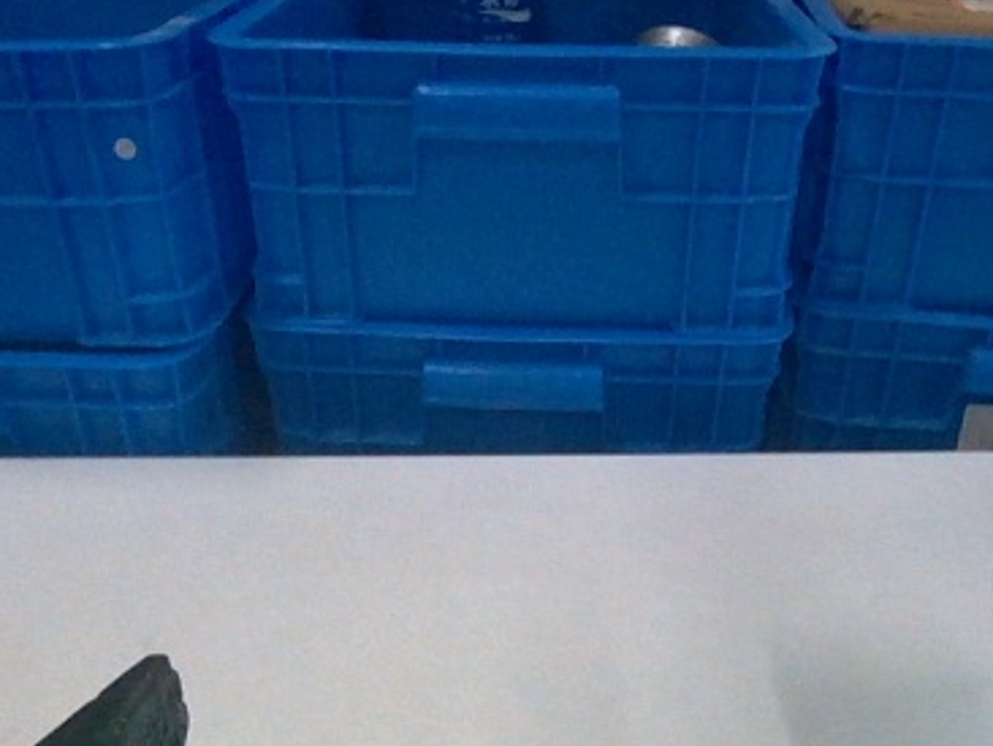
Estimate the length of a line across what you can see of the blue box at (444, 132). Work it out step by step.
Physical span ≈ 28.9 cm
Opposite edges: (242, 131), (800, 135)
Span in the image = √((800 - 242)² + (135 - 131)²) = 558 px
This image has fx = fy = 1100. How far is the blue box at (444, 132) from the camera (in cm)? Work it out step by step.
Depth = focal length × physical span / span in the image = 1100 × 28.9 / 558 = 57.0 cm
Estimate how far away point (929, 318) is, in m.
0.647
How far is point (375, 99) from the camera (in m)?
0.553
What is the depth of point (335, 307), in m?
0.620
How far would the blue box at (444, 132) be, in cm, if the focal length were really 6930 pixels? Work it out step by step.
Depth = focal length × physical span / span in the image = 6930 × 28.9 / 558 = 358.9 cm
